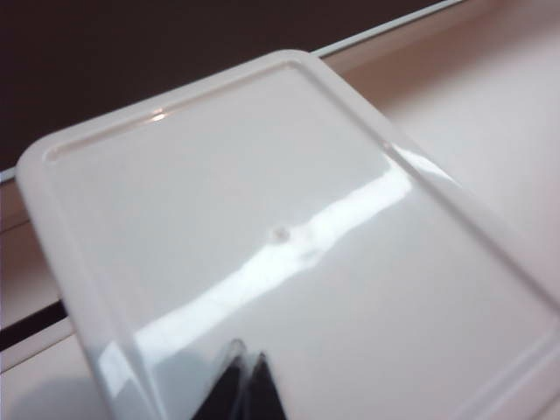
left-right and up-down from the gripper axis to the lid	left by 0.1 inches and up by 0.8 inches
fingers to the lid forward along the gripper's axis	1.8 inches
